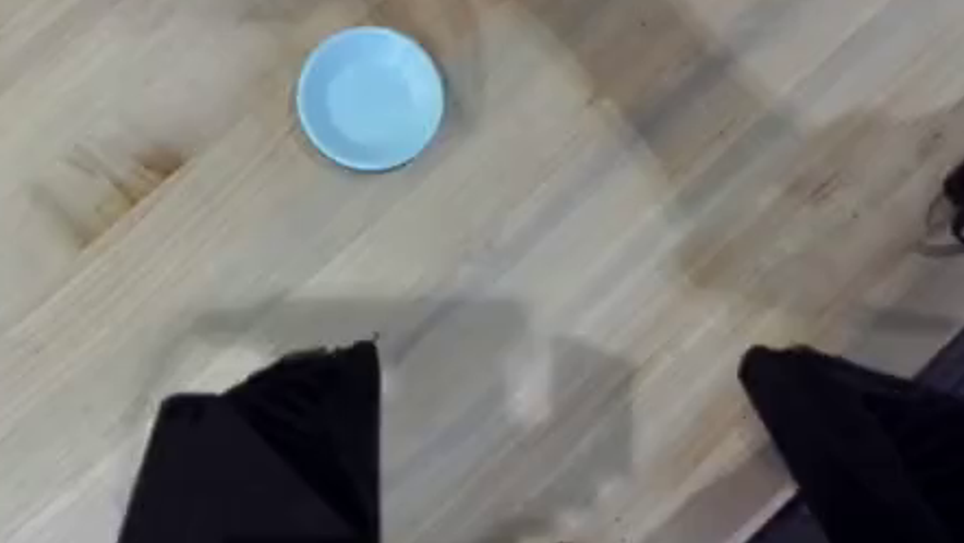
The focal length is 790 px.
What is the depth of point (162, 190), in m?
0.43
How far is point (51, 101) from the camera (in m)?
0.43
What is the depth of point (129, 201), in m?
0.43
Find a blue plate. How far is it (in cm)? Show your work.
Position in the image: (371, 92)
Opposite edges: (318, 47), (422, 150)
Size in pixels = sqrt((422 - 318)**2 + (150 - 47)**2) = 146 px
Physical size ~ 7.9 cm
Distance = focal length * physical size / size in pixels = 790 * 7.9 / 146 = 42.7 cm
